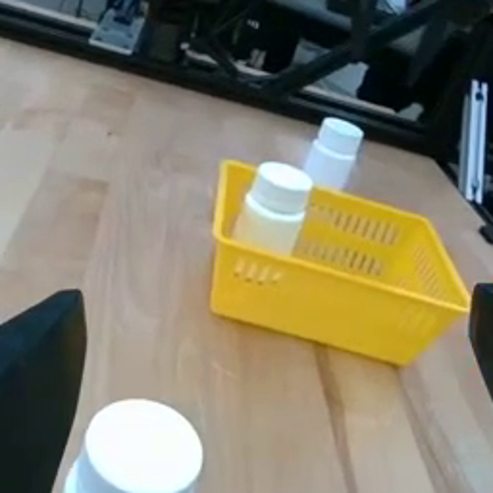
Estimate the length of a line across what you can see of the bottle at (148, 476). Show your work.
True span ~ 3.4 cm
Endpoints: (76, 464), (194, 485)
Span in pixels = sqrt((194 - 76)**2 + (485 - 464)**2) = 120 px
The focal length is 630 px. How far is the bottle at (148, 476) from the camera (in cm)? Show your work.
Distance from the camera = focal length * true span / span in pixels = 630 * 3.4 / 120 = 17.9 cm
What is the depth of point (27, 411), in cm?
8.1
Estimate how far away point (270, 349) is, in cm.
34.5
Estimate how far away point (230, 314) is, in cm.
35.7
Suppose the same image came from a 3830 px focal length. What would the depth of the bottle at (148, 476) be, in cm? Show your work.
Distance from the camera = focal length * true span / span in pixels = 3830 * 3.4 / 120 = 108.5 cm
